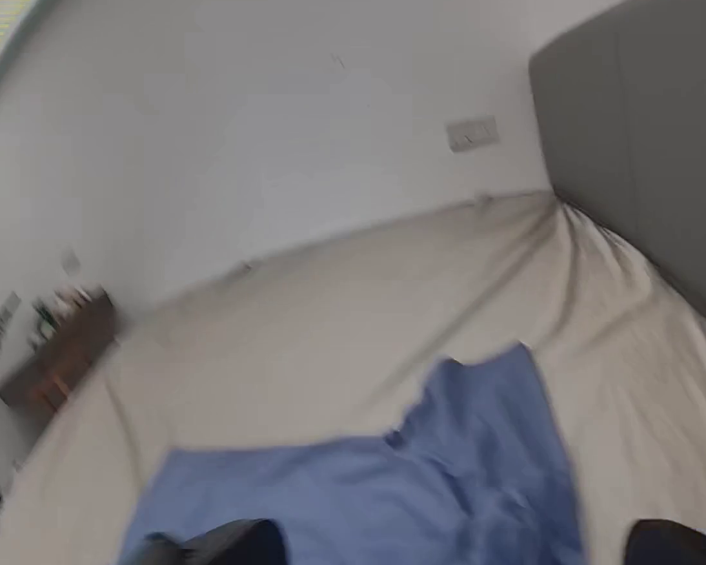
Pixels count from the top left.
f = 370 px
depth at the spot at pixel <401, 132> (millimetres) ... 1307
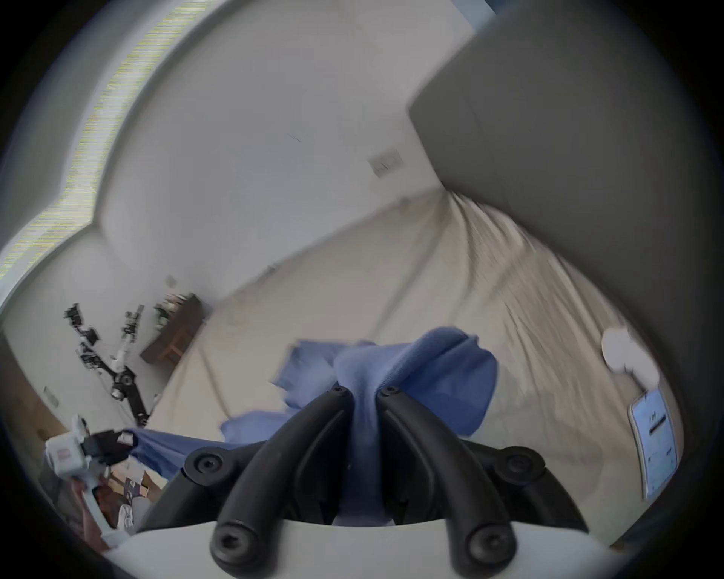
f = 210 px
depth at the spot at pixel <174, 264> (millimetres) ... 1552
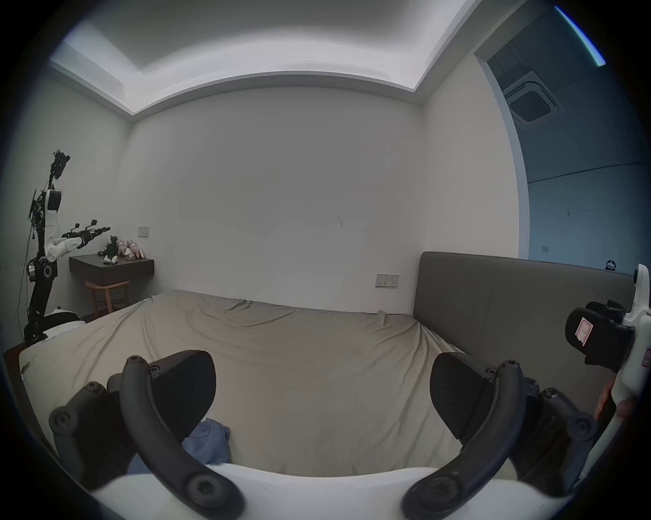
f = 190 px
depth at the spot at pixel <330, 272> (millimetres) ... 1371
